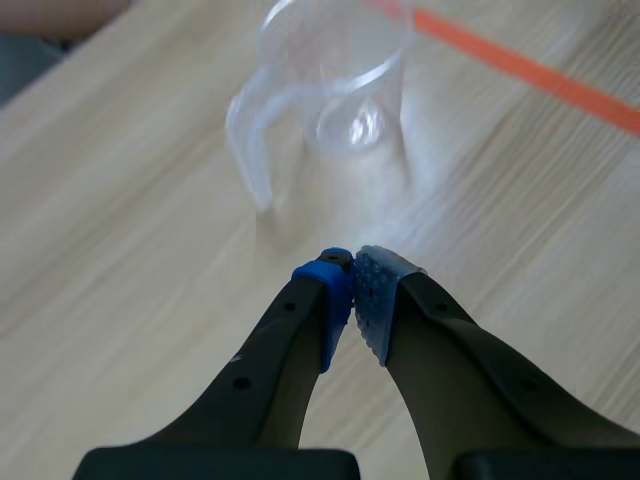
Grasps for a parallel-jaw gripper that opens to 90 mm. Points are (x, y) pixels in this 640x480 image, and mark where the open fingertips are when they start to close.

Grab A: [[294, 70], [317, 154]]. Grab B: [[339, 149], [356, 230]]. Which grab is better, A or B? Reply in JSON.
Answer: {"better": "A", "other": "misses"}

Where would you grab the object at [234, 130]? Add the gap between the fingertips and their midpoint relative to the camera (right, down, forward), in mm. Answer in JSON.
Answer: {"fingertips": [[284, 74], [304, 150]], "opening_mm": 67, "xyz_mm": [-19, -88, 251]}

